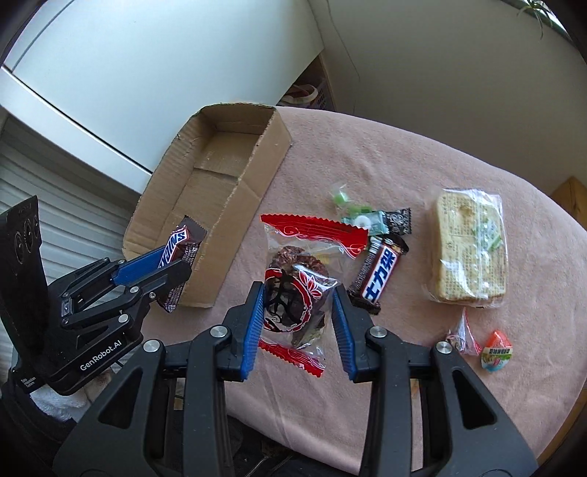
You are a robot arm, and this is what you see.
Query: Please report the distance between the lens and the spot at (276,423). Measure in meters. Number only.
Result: 0.184
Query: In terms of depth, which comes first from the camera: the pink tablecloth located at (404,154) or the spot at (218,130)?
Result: pink tablecloth located at (404,154)
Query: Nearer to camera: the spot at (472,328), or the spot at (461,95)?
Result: spot at (472,328)
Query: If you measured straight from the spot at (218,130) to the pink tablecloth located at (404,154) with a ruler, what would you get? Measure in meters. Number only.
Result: 0.274
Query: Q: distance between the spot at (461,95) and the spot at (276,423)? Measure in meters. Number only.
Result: 0.798
